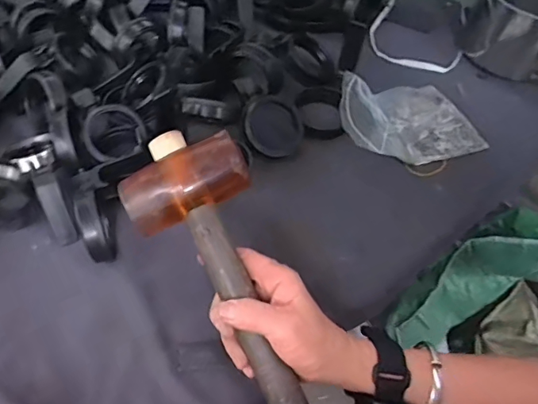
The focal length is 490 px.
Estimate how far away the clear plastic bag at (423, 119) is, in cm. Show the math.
Edge pixels: (341, 123), (489, 147)
Physical size ≈ 16.4 cm
Size in the image = √((489 - 341)² + (147 - 123)²) = 150 px
Depth = focal length · physical size / size in the image = 490 · 16.4 / 150 = 53.6 cm
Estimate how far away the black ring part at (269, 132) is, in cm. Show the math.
Edge pixels: (273, 96), (273, 160)
Physical size ≈ 7.0 cm
Size in the image = 160 - 96 = 64 px
Depth = focal length · physical size / size in the image = 490 · 7.0 / 64 = 53.6 cm
